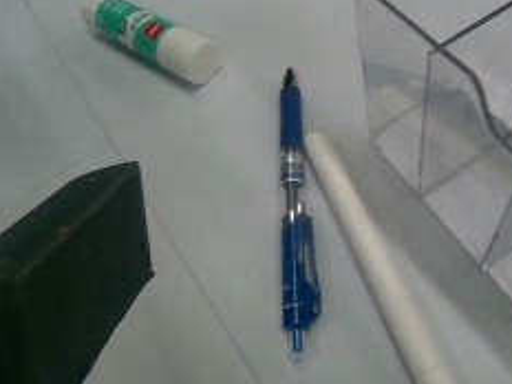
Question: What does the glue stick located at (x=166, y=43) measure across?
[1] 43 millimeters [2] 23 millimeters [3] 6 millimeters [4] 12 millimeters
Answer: [2]

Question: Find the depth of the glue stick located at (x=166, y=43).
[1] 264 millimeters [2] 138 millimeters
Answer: [1]

